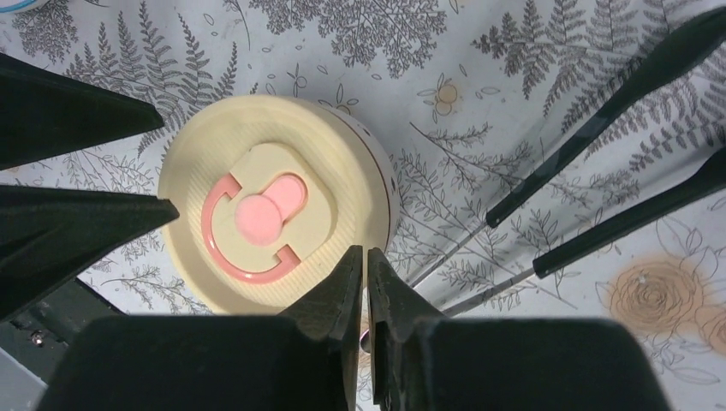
Guess how far pixel <467, 166> is from the lens. (in centimetres) Return JSON.
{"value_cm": 20.4}
What's the depth of pixel <517, 175> in this frame in centimetres? Return JSON.
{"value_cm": 19.9}
hey which is further back, pixel <654, 283> or pixel <668, 203>
Return JSON.
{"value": "pixel <654, 283>"}
Which one is less deep in the scene, pixel <557, 273> or pixel <138, 155>? Return JSON.
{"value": "pixel <557, 273>"}
distance camera pixel <579, 240>
(in centimetres) Return JSON.
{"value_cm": 17.8}
How much is the distance from pixel <138, 155> to pixel <467, 166> in centimetres? Return JSON.
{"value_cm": 22.7}
Tell me the distance between pixel <654, 283> and pixel <579, 240>. (in centimetres) Return JSON.
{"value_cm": 5.5}
